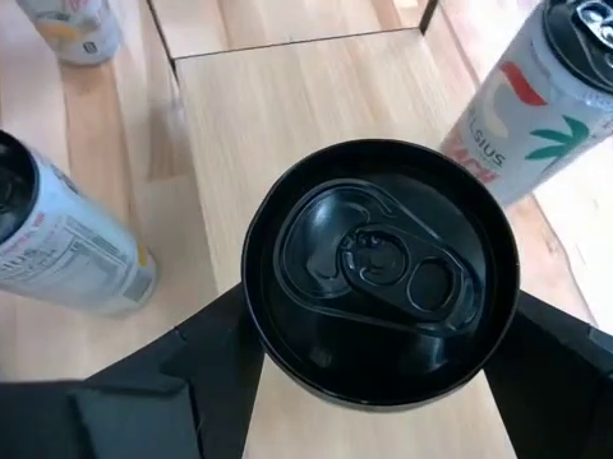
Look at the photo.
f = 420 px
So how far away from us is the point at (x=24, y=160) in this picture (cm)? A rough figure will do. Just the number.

16

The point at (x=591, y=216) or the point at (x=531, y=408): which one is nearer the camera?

point at (x=531, y=408)

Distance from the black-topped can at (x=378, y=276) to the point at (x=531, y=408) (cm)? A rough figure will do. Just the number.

4

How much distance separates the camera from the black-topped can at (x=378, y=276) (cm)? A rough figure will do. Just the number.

8

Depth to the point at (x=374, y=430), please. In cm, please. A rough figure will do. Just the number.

24

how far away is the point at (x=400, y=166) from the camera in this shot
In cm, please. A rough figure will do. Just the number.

9

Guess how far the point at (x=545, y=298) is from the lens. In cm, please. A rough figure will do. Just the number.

31

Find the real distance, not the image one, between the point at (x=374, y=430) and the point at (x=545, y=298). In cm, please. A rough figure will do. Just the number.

18

